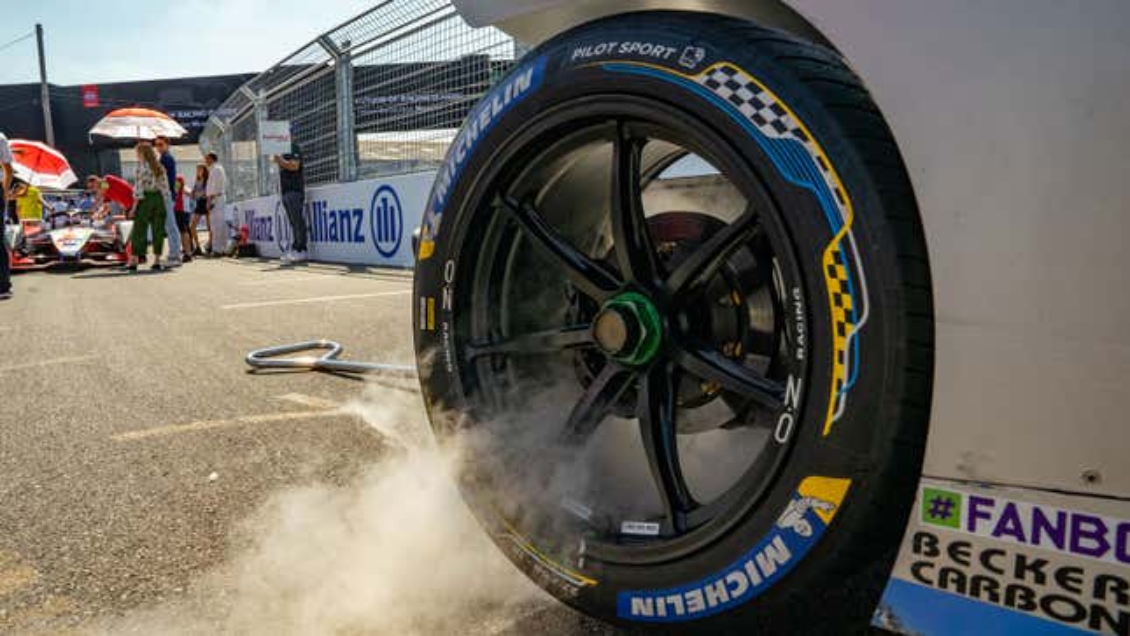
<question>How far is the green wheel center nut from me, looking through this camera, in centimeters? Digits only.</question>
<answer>101.9</answer>
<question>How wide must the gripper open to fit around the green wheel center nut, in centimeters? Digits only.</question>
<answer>7.0</answer>
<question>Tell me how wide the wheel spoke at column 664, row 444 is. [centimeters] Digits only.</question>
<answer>3.3</answer>
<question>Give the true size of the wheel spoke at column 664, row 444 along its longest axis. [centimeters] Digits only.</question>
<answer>16.4</answer>
